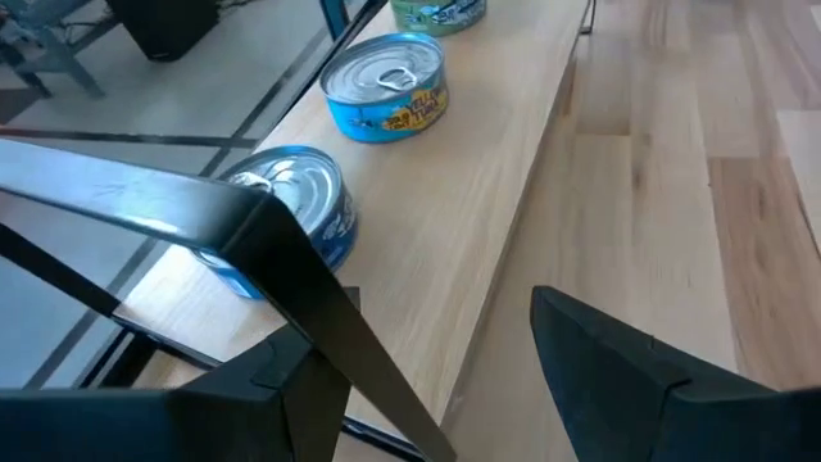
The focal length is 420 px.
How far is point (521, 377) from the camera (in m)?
0.207
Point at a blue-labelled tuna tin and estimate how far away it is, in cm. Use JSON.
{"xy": [382, 84], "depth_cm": 26.6}
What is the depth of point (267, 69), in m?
2.469
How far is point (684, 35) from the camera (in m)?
0.358
